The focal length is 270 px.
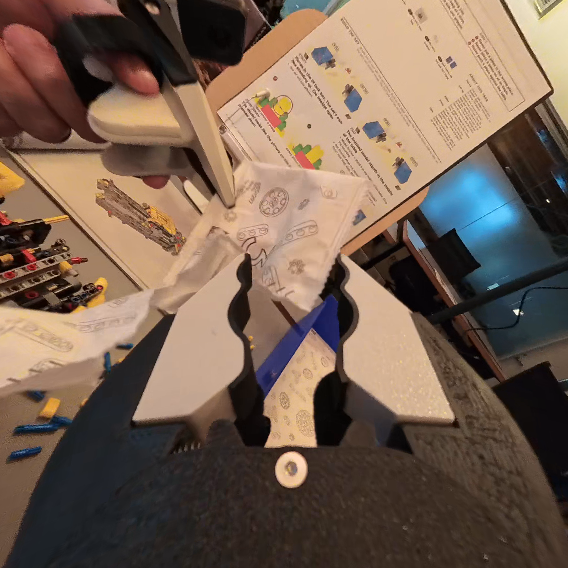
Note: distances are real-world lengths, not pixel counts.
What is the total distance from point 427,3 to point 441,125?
0.17 metres

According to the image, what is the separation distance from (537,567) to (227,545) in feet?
0.16

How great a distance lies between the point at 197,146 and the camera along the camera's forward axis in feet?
0.50

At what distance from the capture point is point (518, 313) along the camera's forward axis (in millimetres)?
3414

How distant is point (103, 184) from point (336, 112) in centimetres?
34.8

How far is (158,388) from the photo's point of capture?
0.07 meters

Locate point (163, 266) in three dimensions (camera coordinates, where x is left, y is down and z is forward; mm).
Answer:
(162, -24, 374)

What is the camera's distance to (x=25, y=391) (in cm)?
22.1

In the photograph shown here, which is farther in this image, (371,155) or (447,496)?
(371,155)

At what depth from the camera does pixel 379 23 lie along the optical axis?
39.2cm

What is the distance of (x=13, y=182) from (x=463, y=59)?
0.58 m

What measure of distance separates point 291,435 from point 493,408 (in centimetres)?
29.8

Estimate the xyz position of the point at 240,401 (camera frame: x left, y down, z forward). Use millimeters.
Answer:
(11, 31, 73)

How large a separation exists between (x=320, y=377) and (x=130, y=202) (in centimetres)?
37.7

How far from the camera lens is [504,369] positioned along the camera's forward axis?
3628 millimetres

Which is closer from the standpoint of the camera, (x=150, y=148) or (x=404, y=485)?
(x=404, y=485)

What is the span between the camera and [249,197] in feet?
0.53

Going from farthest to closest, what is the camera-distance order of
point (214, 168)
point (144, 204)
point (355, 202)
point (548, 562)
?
point (144, 204), point (214, 168), point (355, 202), point (548, 562)

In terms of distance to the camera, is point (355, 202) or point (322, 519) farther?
point (355, 202)

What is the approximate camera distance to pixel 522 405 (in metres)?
0.92

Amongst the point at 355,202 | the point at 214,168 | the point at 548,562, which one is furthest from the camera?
the point at 214,168

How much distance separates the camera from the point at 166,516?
0.147ft

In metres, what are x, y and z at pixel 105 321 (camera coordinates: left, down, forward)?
(0.099, 0.021, 0.155)
